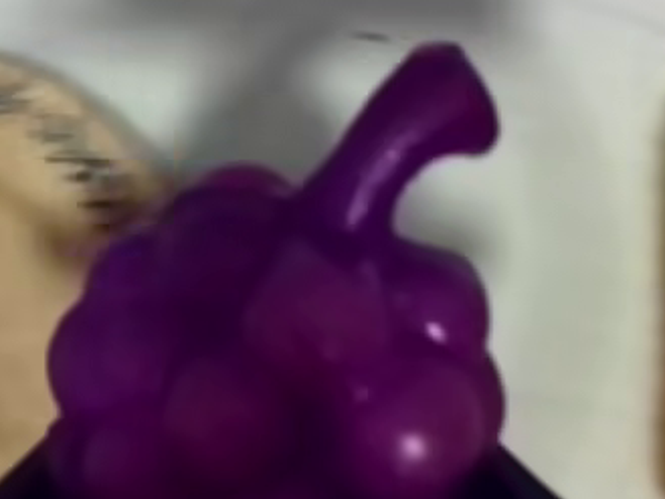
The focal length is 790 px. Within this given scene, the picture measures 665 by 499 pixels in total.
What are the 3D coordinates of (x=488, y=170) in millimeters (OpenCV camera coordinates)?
(62, -32, 310)

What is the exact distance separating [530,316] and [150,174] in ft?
0.533

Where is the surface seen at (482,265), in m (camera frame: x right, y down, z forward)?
(0.060, 0.006, 0.313)

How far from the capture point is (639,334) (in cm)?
31.5

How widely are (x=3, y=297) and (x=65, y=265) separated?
0.112ft

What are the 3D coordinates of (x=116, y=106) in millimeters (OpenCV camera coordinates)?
(-87, -59, 308)

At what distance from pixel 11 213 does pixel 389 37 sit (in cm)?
17.0

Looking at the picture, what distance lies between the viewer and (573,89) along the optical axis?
1.004 ft

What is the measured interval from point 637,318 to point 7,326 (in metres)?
0.268

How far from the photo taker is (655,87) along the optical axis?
12.02 inches

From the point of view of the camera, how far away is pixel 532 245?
0.312 metres

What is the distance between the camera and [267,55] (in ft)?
1.005

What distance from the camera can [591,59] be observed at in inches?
12.00

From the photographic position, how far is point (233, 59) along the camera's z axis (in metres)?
0.306

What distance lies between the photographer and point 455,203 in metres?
0.311

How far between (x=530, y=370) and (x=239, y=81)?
0.167 m

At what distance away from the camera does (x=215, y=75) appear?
0.307 meters

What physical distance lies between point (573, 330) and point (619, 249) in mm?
39
